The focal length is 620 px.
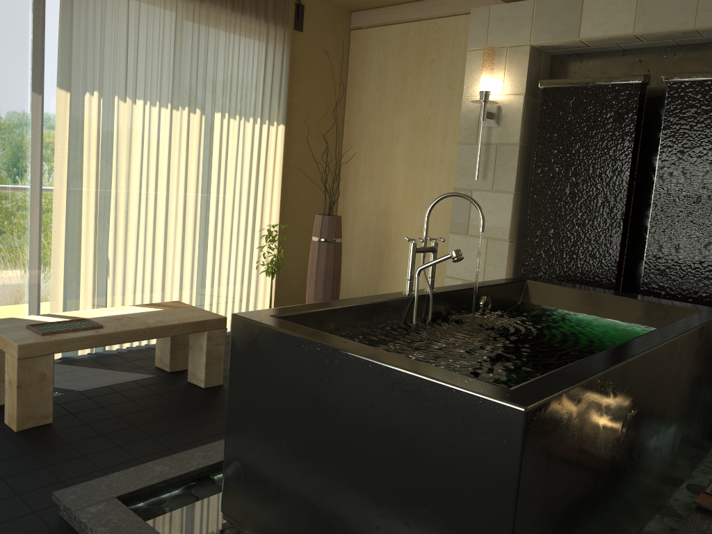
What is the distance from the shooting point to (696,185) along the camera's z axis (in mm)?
3275

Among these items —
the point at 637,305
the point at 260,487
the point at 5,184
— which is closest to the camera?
the point at 260,487

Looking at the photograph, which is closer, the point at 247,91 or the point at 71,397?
the point at 71,397

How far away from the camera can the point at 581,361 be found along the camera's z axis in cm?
179

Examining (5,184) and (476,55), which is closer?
(5,184)

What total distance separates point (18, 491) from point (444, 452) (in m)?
1.68

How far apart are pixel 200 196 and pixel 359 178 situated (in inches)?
58.2

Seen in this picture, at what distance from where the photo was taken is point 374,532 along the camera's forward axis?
1669 millimetres

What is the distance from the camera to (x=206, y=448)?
255 centimetres

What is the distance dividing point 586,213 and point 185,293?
2.70m

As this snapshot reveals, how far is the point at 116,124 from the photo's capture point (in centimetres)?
383

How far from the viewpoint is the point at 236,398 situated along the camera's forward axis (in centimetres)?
206

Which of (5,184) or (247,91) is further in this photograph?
(247,91)

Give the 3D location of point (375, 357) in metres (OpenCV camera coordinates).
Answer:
(0.05, 0.27, 1.67)

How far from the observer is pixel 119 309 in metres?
3.49

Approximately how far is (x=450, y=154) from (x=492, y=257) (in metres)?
0.99

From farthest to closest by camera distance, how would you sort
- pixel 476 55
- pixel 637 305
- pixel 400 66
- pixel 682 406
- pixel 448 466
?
1. pixel 400 66
2. pixel 476 55
3. pixel 637 305
4. pixel 682 406
5. pixel 448 466

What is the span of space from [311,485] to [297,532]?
0.17 metres

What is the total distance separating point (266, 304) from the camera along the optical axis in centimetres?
493

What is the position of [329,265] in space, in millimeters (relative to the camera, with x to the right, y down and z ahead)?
(-188, 54, 4324)

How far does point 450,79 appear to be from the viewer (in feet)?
15.2

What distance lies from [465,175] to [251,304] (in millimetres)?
1917

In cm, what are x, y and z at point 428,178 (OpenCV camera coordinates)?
(56, -62, 479)
